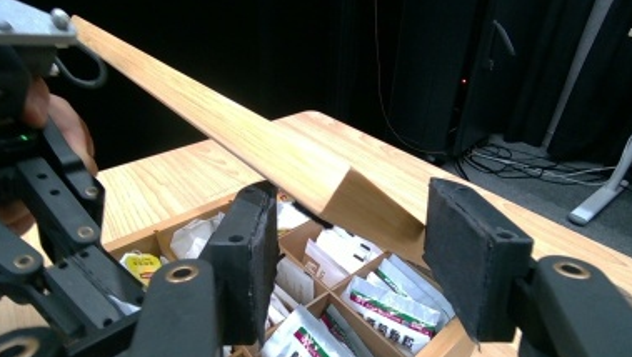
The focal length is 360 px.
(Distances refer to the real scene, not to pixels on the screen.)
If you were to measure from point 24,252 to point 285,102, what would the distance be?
1251 millimetres

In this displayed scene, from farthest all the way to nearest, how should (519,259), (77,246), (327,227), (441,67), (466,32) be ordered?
(441,67), (466,32), (327,227), (77,246), (519,259)

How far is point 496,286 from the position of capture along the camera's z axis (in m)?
0.07

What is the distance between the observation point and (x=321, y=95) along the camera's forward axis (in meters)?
1.45

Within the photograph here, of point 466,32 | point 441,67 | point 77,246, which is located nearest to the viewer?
point 77,246

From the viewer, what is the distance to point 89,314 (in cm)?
11.4

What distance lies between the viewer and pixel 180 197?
467mm

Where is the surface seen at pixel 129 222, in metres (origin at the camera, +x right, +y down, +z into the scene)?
(-0.218, 0.052, 0.426)

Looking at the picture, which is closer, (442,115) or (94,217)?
(94,217)

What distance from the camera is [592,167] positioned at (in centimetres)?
192.8

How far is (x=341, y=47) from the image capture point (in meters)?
1.37

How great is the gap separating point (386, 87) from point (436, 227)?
1.72 meters

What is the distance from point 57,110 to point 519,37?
6.751 ft

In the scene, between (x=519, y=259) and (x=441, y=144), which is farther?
(x=441, y=144)

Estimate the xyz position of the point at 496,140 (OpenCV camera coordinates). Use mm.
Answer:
(1116, -232, 2221)

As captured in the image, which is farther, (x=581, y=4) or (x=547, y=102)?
(x=547, y=102)

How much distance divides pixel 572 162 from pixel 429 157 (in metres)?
0.86

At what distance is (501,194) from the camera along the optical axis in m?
1.75

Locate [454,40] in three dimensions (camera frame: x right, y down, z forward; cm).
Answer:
(59.1, -58.7, 153.4)

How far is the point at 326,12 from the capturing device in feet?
4.21

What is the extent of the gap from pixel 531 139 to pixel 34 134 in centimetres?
244.4

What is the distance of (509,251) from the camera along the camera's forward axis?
0.07 metres

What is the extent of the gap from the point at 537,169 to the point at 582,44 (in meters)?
0.66
